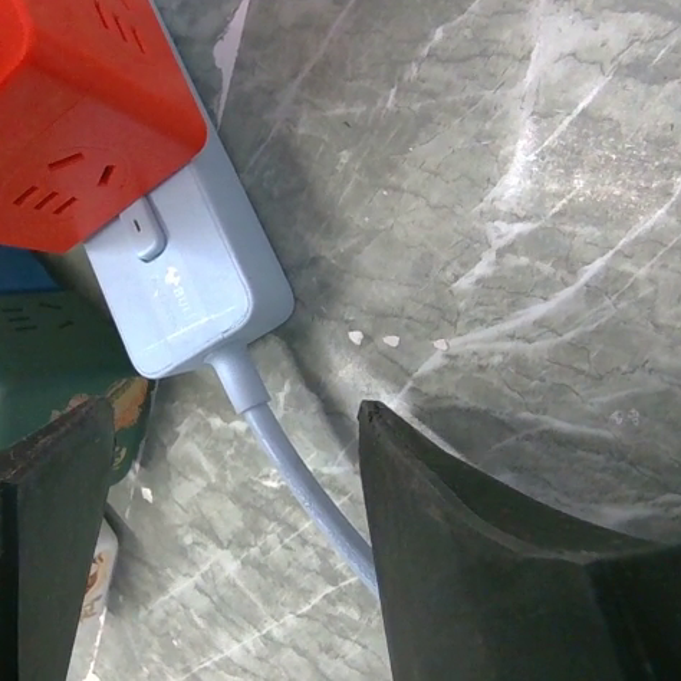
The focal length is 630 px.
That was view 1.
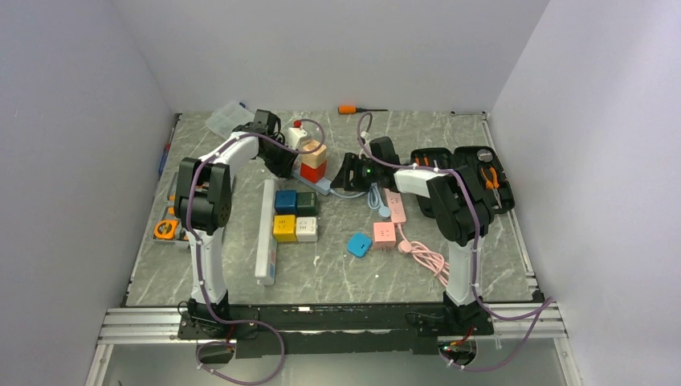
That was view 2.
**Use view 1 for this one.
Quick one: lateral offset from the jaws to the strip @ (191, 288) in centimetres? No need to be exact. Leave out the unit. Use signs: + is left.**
+1

